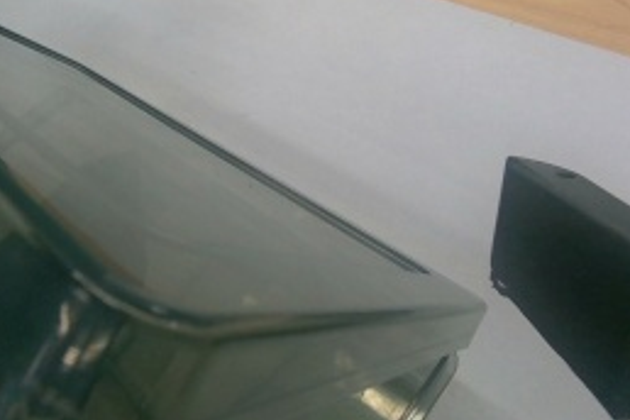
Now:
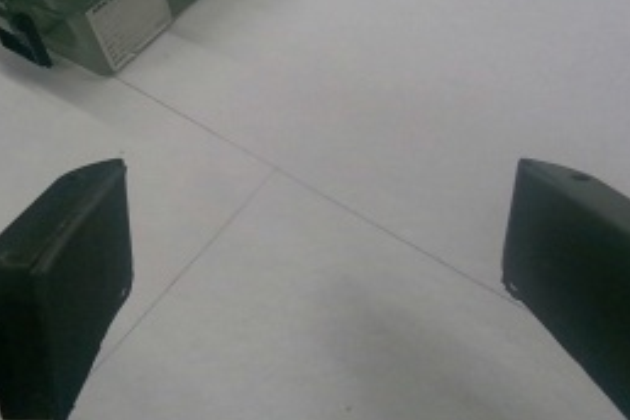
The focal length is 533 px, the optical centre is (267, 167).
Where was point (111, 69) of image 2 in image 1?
out of view
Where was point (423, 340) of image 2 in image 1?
out of view
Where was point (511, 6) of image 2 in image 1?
out of view
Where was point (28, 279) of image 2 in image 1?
on the gripper
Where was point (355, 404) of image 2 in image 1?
out of view
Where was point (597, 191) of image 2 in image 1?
on the gripper
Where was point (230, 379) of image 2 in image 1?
out of view
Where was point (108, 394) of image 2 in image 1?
out of view
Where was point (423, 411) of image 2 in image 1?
out of view
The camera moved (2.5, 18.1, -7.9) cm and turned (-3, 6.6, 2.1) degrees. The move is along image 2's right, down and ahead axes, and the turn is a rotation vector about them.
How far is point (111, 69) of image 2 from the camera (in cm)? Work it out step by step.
Same point in image 1: out of view, so can't triangulate
Depth ≈ 20.5 cm
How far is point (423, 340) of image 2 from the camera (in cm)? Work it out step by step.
Same point in image 1: out of view, so can't triangulate
Depth ≈ 13.6 cm
